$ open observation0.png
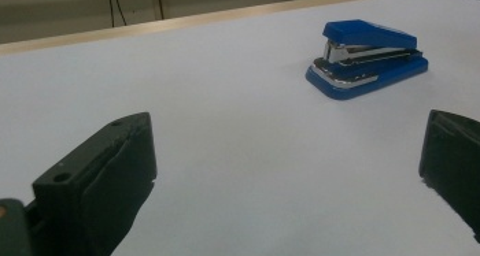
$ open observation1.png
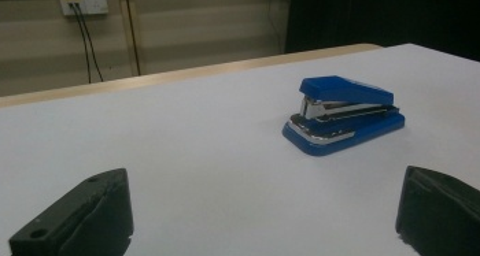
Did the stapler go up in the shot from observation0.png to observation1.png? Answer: no
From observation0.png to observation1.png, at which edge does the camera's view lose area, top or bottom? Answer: bottom
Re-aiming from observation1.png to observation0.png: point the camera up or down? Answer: down
